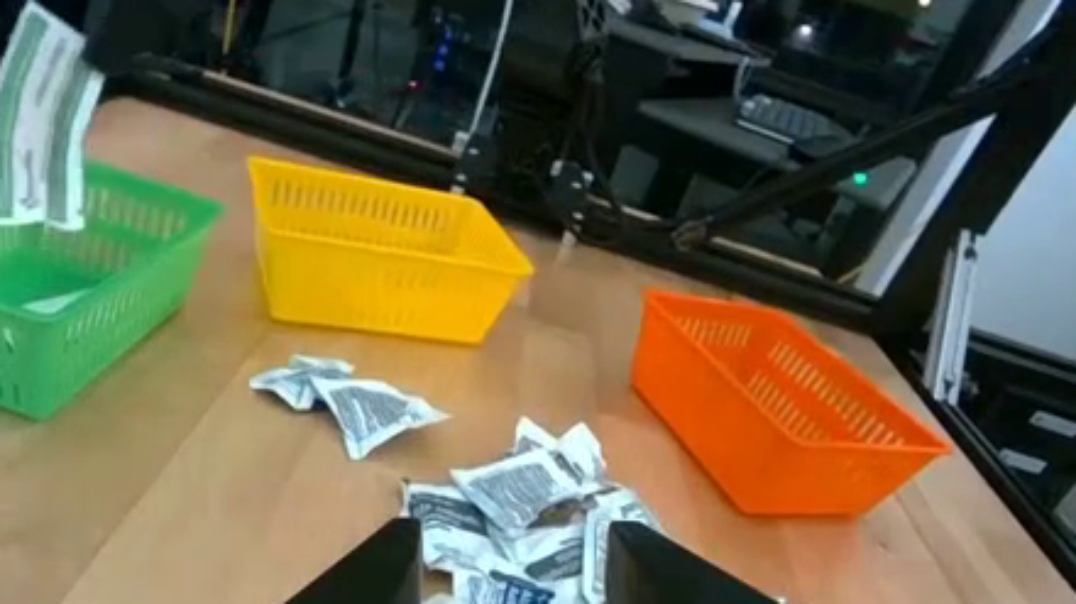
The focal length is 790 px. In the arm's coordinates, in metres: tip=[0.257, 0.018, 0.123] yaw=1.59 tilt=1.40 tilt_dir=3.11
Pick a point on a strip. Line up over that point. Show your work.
Strip: at (42, 121)
Spot straight below the gripper: below the picture
Gap right in the picture ≈ -0.152 m
Gap up in the picture ≈ 0.214 m
Picture right, in the arm's axes = (cos(yaw), sin(yaw)) = (cos(1.59), sin(1.59)) = (-0.019, 1.000)
Picture up, in the arm's axes = (-sin(yaw), cos(yaw)) = (-1.000, -0.019)
Move = gap right * picture right + gap up * picture up = -0.152 * (-0.019, 1.000) + 0.214 * (-1.000, -0.019) = (-0.211, -0.156) m
New position = tip + move = (0.257, 0.018) + (-0.211, -0.156) = (0.046, -0.138) m
Length of the move = sqrt((-0.211)^2 + (-0.156)^2) = 0.262 m
Lined up to begin with (within 0.02 m)? 0.262 >= 0.02, so no
